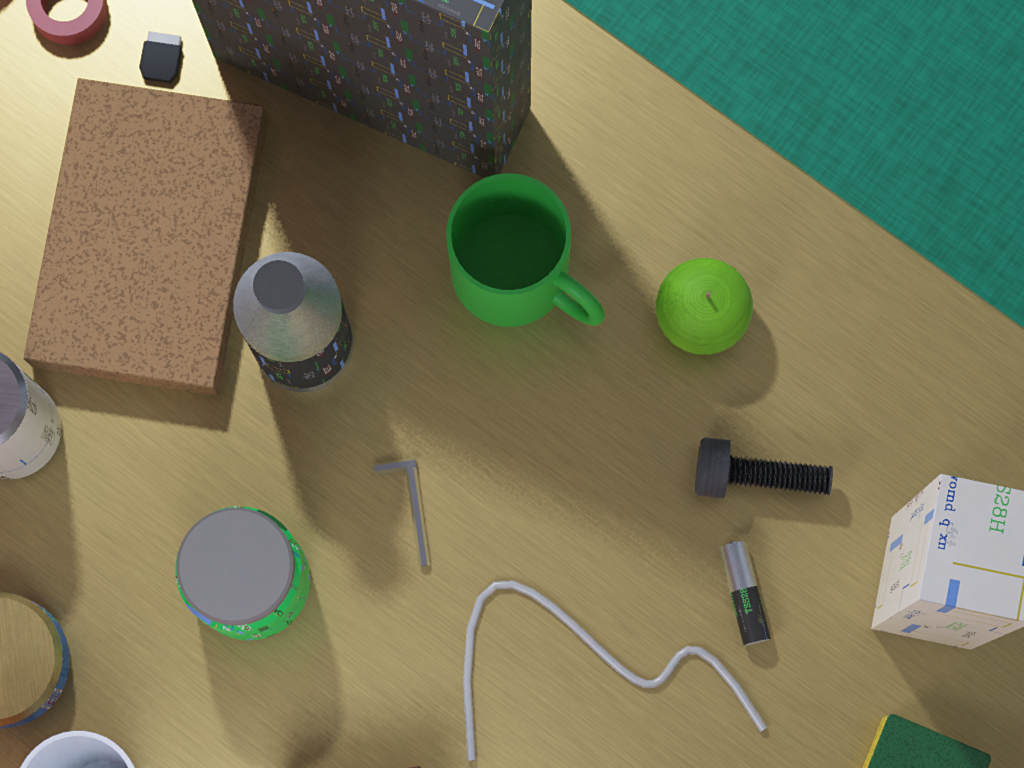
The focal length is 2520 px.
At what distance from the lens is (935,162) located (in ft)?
7.555

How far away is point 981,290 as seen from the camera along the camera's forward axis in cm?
228.1

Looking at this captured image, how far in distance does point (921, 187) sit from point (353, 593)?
2.892ft

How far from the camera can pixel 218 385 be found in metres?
1.642

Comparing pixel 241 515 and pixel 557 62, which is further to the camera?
pixel 557 62

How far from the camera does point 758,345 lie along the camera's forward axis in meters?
1.656

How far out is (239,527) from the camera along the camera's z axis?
1541 mm

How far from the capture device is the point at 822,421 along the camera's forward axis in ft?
5.402

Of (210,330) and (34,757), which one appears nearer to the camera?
(34,757)

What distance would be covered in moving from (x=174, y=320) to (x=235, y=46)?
0.183 meters

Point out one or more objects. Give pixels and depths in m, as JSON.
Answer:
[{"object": "jar", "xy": [242, 573], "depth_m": 1.536}, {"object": "battery", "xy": [744, 592], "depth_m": 1.608}]

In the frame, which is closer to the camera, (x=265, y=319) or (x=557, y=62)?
(x=265, y=319)

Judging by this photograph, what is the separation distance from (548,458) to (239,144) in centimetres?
28.9

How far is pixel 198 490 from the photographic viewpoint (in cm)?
164.0

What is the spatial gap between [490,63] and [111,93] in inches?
13.59

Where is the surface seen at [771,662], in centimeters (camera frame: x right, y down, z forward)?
(16.7, 17.9, 161.8)

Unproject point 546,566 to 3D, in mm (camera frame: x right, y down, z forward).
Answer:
(22, 118, 1630)

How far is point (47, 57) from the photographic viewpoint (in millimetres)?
1693
